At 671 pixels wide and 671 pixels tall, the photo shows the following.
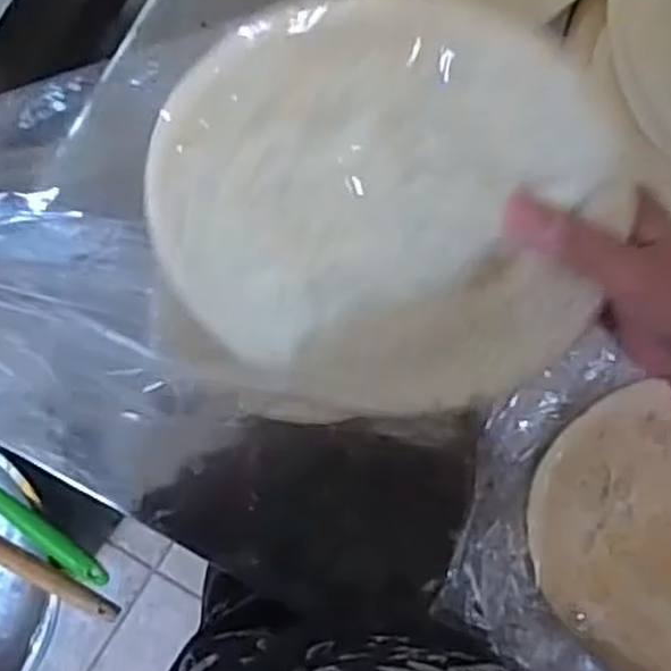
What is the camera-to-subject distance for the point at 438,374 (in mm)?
413

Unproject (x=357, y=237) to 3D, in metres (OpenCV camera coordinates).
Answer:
(0.010, -0.043, 0.384)

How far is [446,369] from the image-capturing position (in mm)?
410

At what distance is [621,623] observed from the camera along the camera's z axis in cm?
58.5

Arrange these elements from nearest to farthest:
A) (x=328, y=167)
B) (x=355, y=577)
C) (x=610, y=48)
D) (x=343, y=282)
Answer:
(x=328, y=167)
(x=343, y=282)
(x=610, y=48)
(x=355, y=577)

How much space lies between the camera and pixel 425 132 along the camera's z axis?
0.348 metres

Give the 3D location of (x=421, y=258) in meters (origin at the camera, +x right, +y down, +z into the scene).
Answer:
(0.038, -0.034, 0.387)

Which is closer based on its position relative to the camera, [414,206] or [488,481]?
[414,206]

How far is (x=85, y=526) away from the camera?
2.545 ft

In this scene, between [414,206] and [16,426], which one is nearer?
[414,206]

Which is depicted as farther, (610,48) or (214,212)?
(610,48)

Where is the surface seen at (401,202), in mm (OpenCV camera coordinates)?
(28, -57, 371)

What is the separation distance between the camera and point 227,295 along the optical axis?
1.347ft

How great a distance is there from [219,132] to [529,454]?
14.28 inches

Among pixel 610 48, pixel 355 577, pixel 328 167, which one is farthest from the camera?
pixel 355 577

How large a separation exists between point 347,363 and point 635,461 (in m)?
0.272

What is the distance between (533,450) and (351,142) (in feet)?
1.101

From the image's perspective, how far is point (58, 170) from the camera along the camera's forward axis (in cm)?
59.2

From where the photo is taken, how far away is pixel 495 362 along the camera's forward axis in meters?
0.403

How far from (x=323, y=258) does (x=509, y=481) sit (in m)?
0.293

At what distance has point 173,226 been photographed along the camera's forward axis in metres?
0.391

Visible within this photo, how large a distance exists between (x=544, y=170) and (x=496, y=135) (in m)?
0.027

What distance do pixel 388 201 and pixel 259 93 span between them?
7.1 cm
